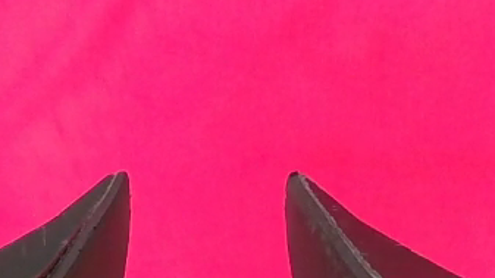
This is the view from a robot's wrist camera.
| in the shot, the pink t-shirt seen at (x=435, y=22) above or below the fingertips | above |
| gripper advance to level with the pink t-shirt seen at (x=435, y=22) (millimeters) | 81 |
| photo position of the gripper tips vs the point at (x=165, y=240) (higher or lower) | higher |
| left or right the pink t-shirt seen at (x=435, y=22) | right |
